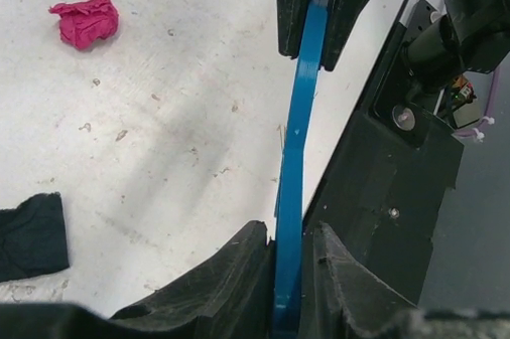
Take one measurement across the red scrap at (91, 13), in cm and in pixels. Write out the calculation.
True size ≈ 4.2 cm
Endpoints: (59, 30), (112, 4)
Size in pixels = sqrt((112 - 59)^2 + (30 - 4)^2) = 59 px
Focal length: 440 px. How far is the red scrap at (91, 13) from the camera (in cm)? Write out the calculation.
Distance = focal length * true size / size in pixels = 440 * 4.2 / 59 = 31.3 cm
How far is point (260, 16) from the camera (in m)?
0.417
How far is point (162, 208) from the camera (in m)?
0.321
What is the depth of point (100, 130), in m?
0.315
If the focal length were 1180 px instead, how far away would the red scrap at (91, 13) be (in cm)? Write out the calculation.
Distance = focal length * true size / size in pixels = 1180 * 4.2 / 59 = 84.0 cm
